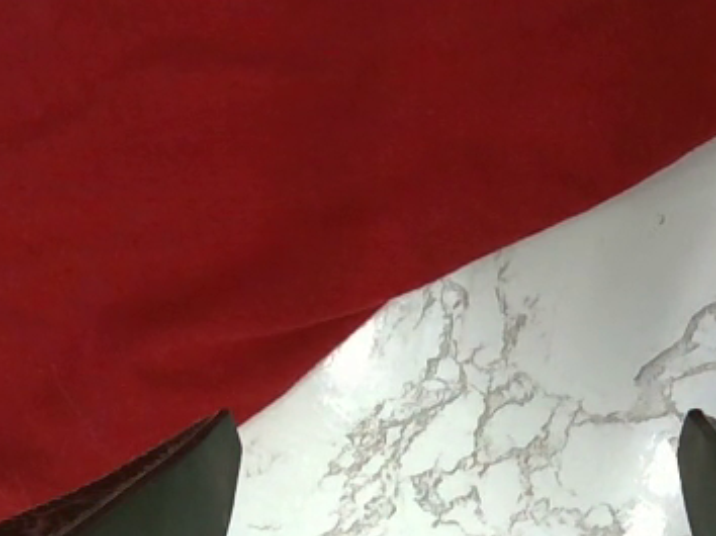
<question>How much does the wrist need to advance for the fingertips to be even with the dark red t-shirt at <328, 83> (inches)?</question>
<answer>Approx. 3 in.</answer>
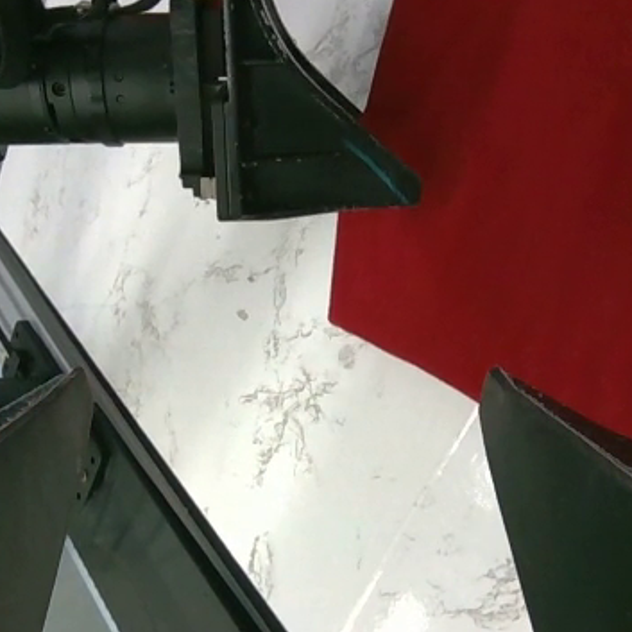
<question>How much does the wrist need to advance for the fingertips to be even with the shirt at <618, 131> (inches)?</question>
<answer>Approx. 6 in.</answer>
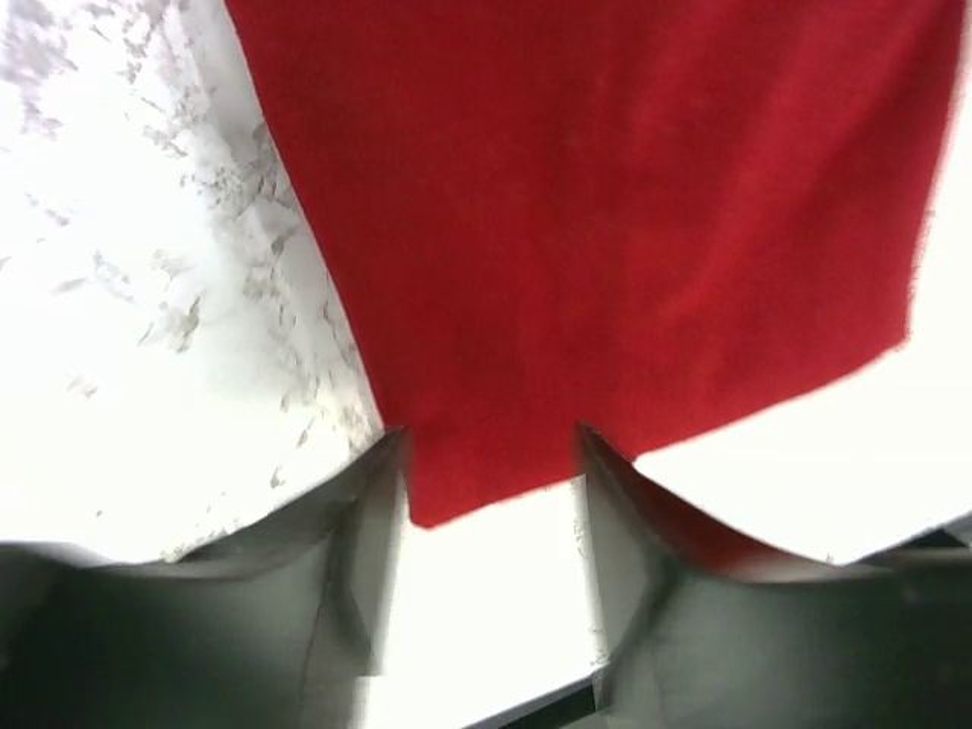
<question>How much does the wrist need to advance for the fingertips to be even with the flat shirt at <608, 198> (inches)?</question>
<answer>Approx. 2 in.</answer>
